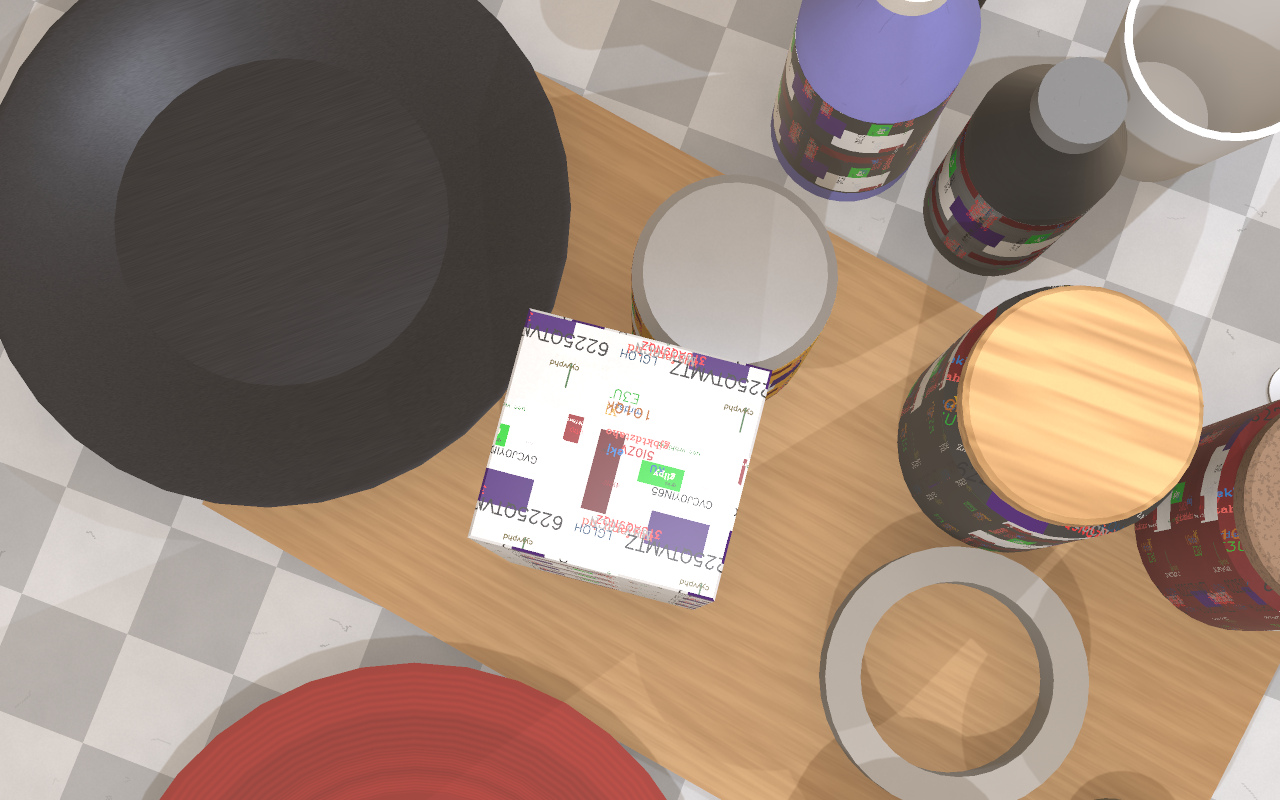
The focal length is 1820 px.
1. How far apart are the box seen at x=619, y=460 and the jar seen at x=1051, y=421 in real space, point to point?
Roughly 15.9 cm.
2. Camera-wise, the box seen at x=619, y=460 or the can seen at x=735, y=274, which is closer?
The closer one is the box.
3. How far away does the jar seen at x=1051, y=421 sit from the point where this was shot?
Roughly 61.5 cm.
4. how about the point at x=1052, y=154, is it farther than 40 cm from the camera
Answer yes or no.
Yes
5. Taking the point at x=994, y=478 as the closer one, how much farther is the point at x=979, y=544?
11.1 cm.
6. What's the range from the camera to the point at x=1122, y=185?
I'd say 76.7 cm.
7. Is the point at x=206, y=254 more than 100 cm from where the picture was taken? Answer yes or no.
No
